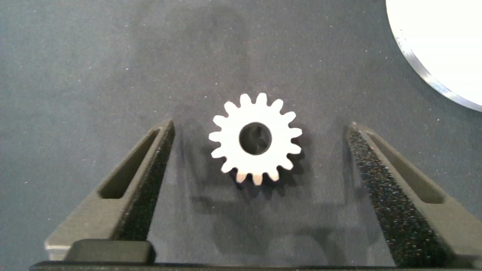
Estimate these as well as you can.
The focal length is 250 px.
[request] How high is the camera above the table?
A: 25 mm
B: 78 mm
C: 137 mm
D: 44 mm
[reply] C
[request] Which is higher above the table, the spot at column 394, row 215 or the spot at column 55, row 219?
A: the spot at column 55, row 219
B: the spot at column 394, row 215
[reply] B
